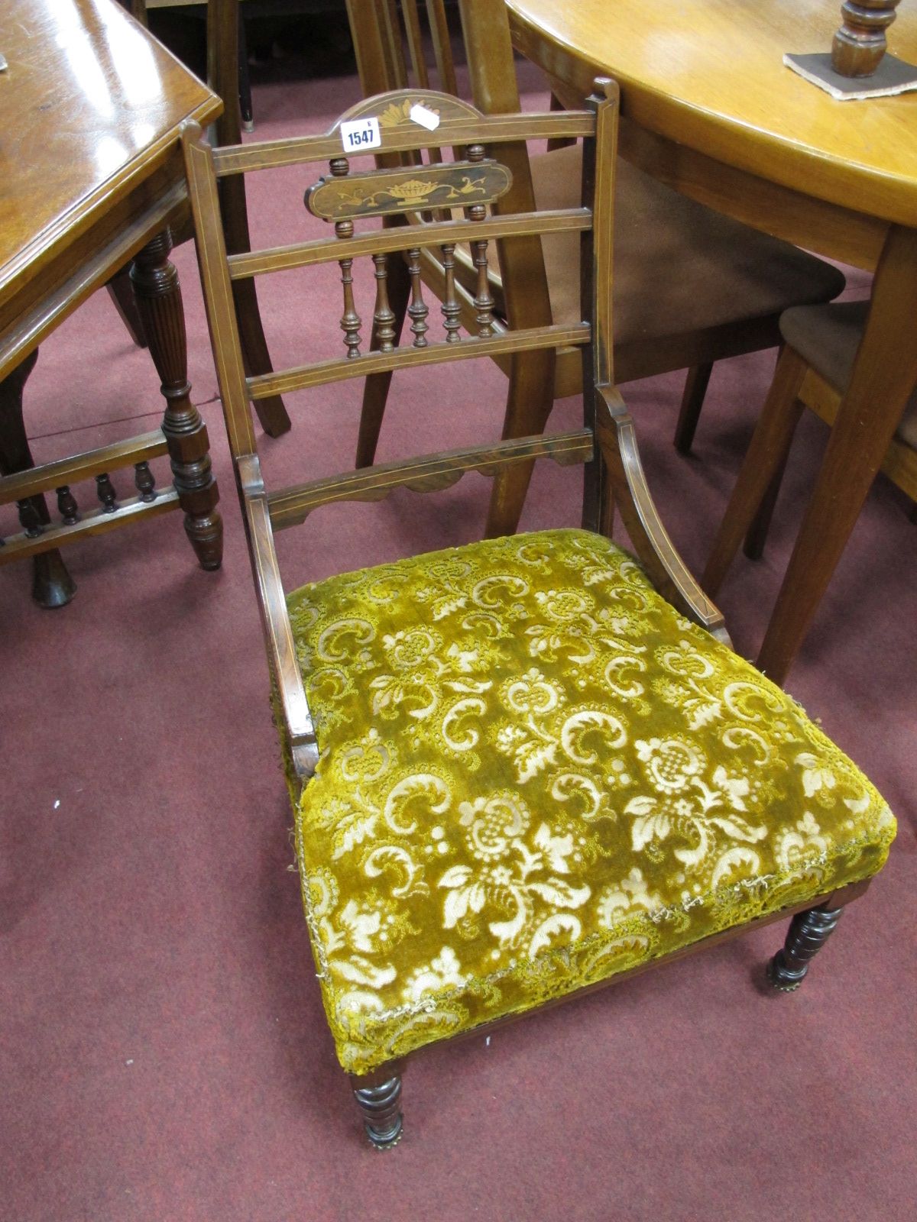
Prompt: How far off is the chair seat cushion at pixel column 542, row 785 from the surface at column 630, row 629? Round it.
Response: 0.2 metres

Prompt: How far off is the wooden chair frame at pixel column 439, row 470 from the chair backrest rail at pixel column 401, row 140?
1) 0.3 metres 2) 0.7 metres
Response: 1)

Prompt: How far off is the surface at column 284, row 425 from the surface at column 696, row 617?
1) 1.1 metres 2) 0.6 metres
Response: 1)

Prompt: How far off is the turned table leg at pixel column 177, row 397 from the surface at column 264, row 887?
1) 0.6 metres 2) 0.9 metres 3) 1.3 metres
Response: 1)

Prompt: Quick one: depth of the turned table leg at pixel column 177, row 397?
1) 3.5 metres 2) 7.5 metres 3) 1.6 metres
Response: 3)

